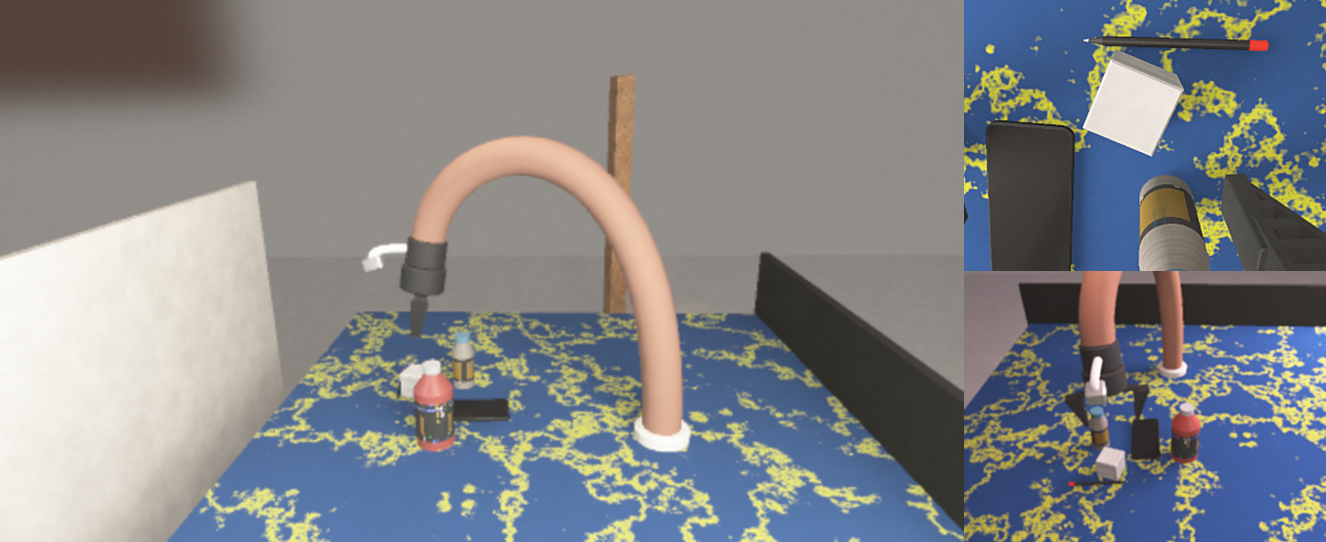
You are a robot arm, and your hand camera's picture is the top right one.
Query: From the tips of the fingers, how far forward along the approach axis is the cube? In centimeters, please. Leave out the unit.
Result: 9.0
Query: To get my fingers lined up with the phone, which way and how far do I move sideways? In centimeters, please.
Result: 6.0 to the left
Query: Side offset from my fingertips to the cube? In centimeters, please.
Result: 2.1 to the right
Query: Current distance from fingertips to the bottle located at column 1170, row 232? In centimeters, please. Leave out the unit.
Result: 10.0
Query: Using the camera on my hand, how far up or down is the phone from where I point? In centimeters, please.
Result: 10.9 down
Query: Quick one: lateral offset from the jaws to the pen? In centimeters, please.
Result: 5.6 to the right
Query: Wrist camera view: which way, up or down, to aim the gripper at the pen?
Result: up
